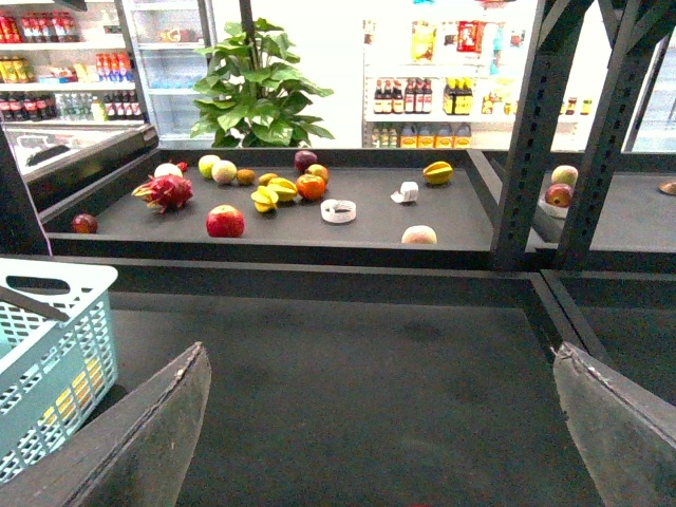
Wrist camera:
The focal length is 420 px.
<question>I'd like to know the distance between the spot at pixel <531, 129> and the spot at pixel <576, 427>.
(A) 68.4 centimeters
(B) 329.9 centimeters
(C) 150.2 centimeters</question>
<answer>A</answer>
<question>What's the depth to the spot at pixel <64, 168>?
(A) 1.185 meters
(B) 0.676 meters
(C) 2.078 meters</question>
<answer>A</answer>
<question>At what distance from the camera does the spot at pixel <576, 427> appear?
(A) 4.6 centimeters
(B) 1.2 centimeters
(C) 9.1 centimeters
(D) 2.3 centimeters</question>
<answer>C</answer>
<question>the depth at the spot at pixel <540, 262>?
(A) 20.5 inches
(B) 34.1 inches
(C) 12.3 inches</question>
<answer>B</answer>
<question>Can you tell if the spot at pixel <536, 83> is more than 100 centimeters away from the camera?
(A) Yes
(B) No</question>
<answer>B</answer>
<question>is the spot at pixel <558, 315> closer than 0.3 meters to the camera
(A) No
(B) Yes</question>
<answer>A</answer>
